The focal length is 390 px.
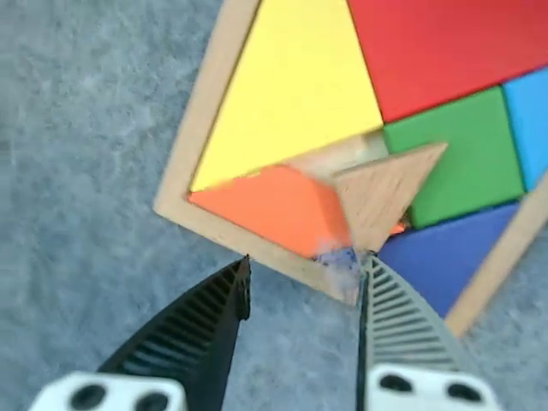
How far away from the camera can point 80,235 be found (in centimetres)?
15.2

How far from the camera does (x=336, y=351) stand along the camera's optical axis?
0.152 metres

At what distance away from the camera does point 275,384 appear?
0.528 feet

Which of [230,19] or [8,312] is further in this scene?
[8,312]

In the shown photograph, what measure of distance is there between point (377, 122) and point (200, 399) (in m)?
0.088

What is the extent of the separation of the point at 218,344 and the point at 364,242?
5.8cm

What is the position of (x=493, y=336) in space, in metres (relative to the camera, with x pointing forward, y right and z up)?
(0.141, 0.080, -0.048)

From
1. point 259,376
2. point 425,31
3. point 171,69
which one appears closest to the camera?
point 425,31

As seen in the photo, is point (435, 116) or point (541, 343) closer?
point (435, 116)

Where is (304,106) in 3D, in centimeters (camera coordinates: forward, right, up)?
(11.9, 0.9, 3.1)

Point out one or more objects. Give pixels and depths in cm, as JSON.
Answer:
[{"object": "plain wood triangle", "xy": [385, 193], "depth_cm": 12.1}]

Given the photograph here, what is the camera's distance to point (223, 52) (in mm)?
119

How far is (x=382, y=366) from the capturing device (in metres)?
0.079

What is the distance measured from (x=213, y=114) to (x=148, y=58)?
29 mm

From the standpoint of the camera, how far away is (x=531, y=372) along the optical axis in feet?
0.470

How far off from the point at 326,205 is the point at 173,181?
5.4cm

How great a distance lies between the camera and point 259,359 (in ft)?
0.519

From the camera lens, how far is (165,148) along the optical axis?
13.7 cm
